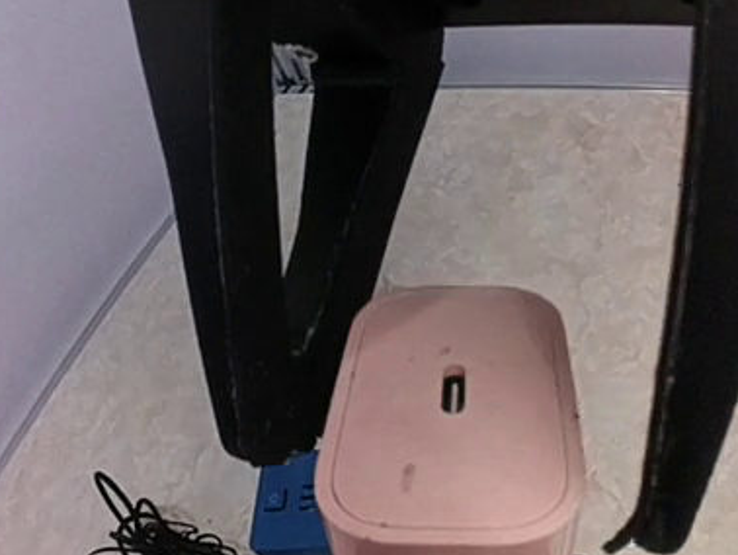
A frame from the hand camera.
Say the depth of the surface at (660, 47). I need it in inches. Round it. 25 inches
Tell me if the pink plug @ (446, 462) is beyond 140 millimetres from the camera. No
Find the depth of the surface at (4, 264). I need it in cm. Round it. 61 centimetres
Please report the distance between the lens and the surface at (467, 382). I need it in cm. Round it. 7 centimetres
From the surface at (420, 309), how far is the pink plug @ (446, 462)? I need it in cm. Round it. 2 centimetres
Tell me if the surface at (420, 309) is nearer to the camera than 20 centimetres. Yes
